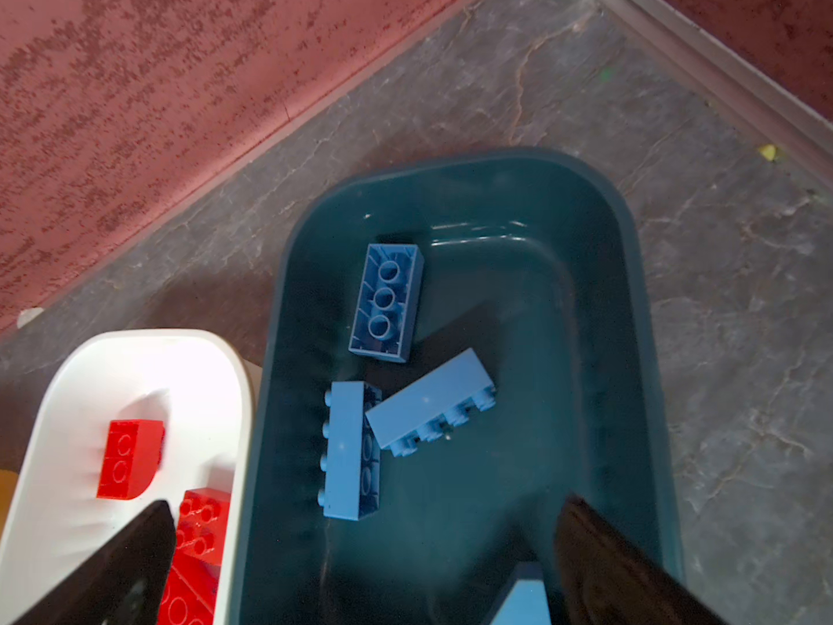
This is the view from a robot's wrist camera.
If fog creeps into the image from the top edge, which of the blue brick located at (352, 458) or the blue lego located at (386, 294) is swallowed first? The blue lego
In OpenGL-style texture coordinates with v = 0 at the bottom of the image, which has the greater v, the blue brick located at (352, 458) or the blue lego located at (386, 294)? The blue lego
